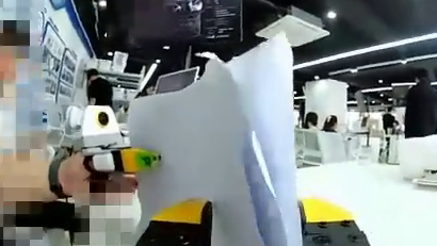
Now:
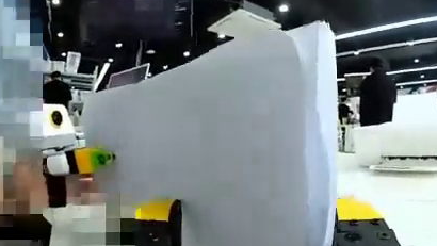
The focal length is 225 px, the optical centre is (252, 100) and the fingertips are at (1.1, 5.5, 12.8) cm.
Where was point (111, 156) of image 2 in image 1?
[157, 157]
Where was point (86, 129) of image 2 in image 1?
[131, 130]
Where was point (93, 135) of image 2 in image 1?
[137, 138]
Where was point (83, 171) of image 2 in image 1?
[128, 170]
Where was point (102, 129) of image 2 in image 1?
[146, 132]
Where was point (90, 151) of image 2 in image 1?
[136, 152]
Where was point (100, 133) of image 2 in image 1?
[144, 136]
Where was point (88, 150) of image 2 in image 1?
[134, 151]
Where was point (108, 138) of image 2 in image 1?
[152, 141]
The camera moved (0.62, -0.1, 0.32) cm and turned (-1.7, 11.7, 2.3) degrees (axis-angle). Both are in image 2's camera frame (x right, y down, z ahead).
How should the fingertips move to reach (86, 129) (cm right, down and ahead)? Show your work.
In image 1: (131, 130)
Lens distortion: too large to triangulate
Estimated depth: about 22.7 cm
Right of the camera: about -20.9 cm
Down from the camera: about 3.7 cm
From the fingertips = (right, down, depth) - fingertips = (-20.9, 3.7, 22.7) - (1.1, 5.5, 12.8) = (-22.0, -1.8, 9.9) cm
Would closing now pinch that exact spot? no
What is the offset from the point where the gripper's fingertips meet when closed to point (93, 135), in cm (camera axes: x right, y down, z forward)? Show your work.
In image 1: (137, 138)
Lens distortion: too large to triangulate
Estimated depth: about 21.9 cm
Right of the camera: about -19.1 cm
Down from the camera: about 4.3 cm
From the fingertips = (right, down, depth) - fingertips = (-19.1, 4.3, 21.9) - (1.1, 5.5, 12.8) = (-20.2, -1.2, 9.1) cm
Would closing now pinch that exact spot? no
